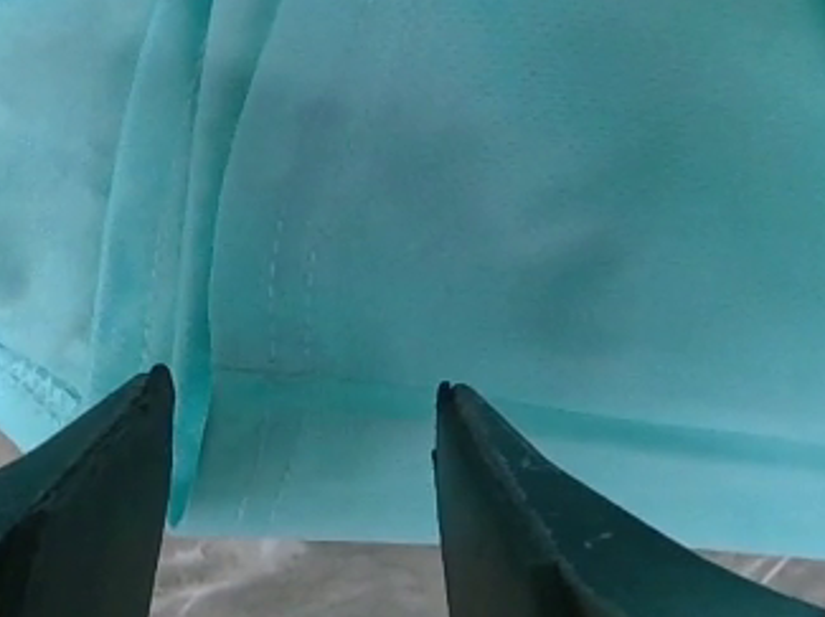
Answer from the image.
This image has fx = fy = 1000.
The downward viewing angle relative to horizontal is 57°.
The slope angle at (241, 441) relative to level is 17°.
